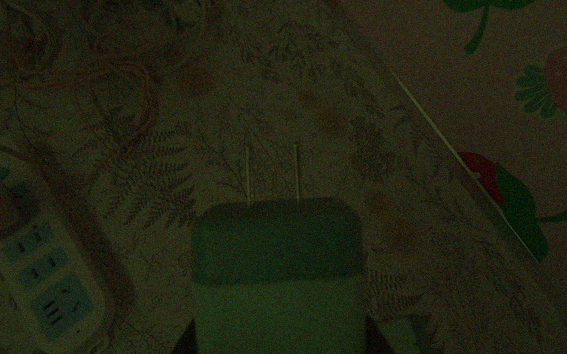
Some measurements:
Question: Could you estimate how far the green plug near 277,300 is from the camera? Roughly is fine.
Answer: 8 centimeters

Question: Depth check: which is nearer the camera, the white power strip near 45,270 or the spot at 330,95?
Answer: the white power strip near 45,270

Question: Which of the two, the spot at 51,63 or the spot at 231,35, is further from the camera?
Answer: the spot at 231,35

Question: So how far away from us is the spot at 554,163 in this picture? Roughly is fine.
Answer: 35 centimeters

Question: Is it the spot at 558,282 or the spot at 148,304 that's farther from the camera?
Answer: the spot at 558,282

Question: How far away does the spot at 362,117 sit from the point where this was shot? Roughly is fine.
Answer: 41 centimeters

